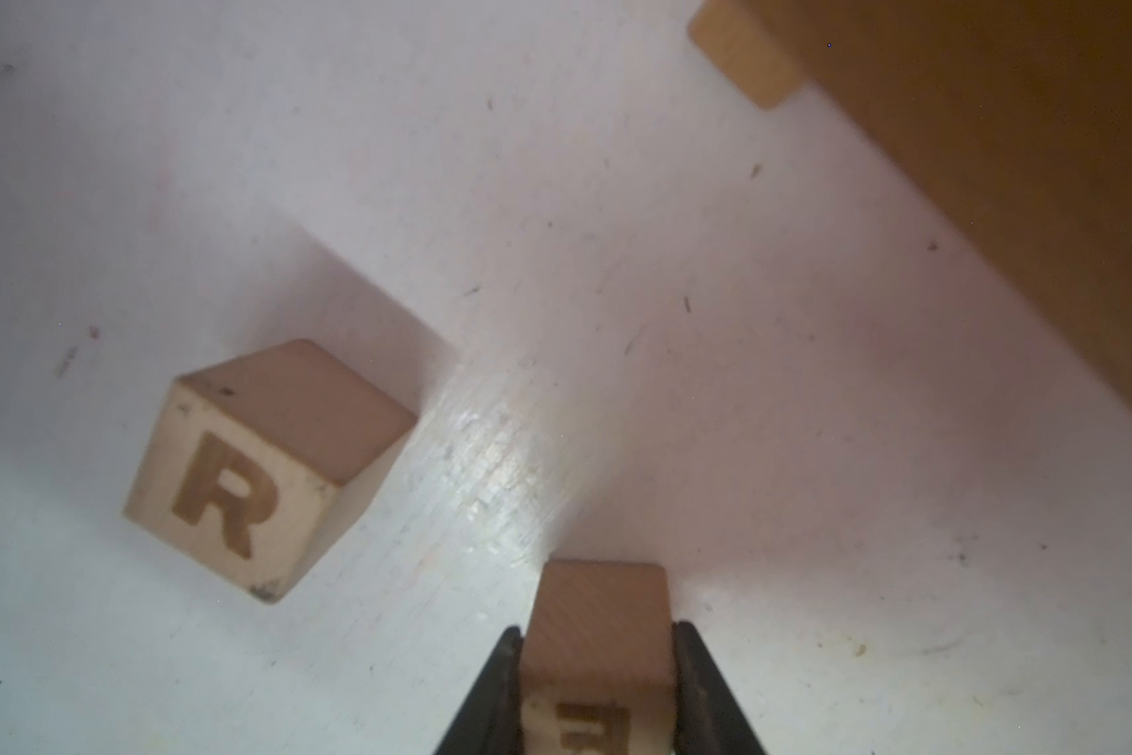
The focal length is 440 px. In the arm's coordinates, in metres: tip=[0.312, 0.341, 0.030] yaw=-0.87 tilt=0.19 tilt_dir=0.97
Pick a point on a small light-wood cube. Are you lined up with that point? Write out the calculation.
Small light-wood cube: pixel (278, 436)
Where the gripper would land: (608, 649)
Offset right in the image ≈ -0.054 m
Offset up in the image ≈ 0.048 m
Image right, in the arm's axes = (cos(yaw), sin(yaw)) = (cos(-0.87), sin(-0.87)) = (0.645, -0.764)
Image up, in the arm's axes = (-sin(yaw), cos(yaw)) = (0.764, 0.645)
Move = offset right · image right + offset up · image up = -0.054 · (0.645, -0.764) + 0.048 · (0.764, 0.645) = (0.002, 0.072) m
Goal = tip + move = (0.312, 0.341) + (0.002, 0.072) = (0.314, 0.413) m
Length of the move = √(0.002² + 0.072²) = 0.072 m
Lined up (within 0.02 m)? 0.072 ≥ 0.02, so no
